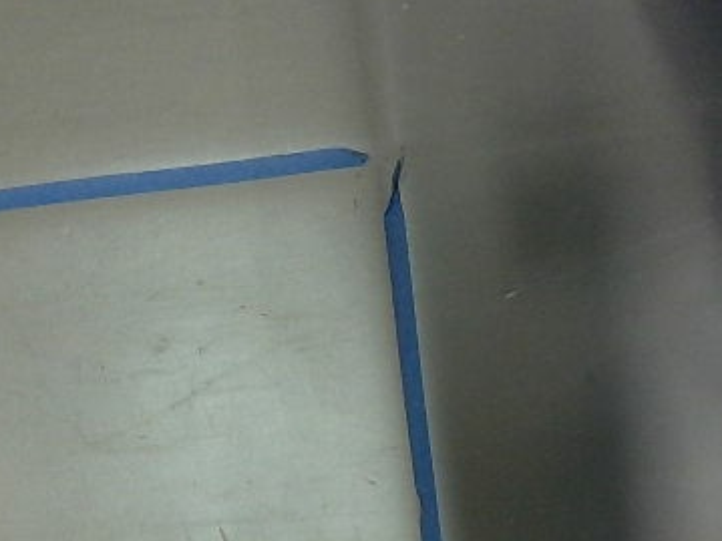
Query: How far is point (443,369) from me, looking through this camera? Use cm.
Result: 45.5 cm
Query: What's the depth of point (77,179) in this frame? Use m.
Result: 0.458 m
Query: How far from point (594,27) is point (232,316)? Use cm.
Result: 21.9 cm
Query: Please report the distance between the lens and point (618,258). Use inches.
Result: 17.5 in
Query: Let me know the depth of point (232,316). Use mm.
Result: 459 mm
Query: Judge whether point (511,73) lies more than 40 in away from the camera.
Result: no
